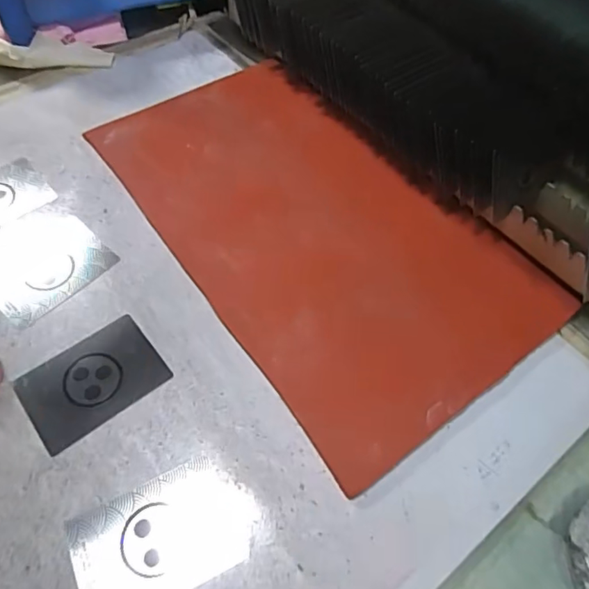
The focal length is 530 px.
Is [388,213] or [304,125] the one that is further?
[304,125]

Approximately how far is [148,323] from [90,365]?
0.048 metres

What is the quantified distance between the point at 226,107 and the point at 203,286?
0.215m

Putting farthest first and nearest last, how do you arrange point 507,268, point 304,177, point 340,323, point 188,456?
1. point 304,177
2. point 507,268
3. point 340,323
4. point 188,456

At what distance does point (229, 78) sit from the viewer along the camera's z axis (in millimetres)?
537

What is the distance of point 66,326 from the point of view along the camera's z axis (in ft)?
1.226

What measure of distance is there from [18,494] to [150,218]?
218 millimetres

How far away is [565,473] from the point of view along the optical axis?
34.4 cm

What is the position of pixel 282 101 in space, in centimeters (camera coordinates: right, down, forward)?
(-1.3, -19.6, 52.2)

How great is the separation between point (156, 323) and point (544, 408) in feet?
0.902

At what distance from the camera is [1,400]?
34.0 cm

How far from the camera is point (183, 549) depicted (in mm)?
301

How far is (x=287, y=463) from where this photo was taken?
331mm

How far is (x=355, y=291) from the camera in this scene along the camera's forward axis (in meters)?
0.390

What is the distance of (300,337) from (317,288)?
42 mm

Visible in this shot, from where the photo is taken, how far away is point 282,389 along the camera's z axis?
355mm

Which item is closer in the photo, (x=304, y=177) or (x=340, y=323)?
(x=340, y=323)

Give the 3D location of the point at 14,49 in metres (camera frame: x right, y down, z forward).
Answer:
(-0.289, -0.253, 0.521)

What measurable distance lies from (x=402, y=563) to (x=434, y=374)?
0.117m

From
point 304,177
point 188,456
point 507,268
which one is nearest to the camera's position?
point 188,456

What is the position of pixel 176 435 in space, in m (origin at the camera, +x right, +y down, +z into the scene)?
(-0.075, 0.088, 0.335)

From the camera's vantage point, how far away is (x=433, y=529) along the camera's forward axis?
0.316 meters

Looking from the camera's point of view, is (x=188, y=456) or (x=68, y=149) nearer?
(x=188, y=456)
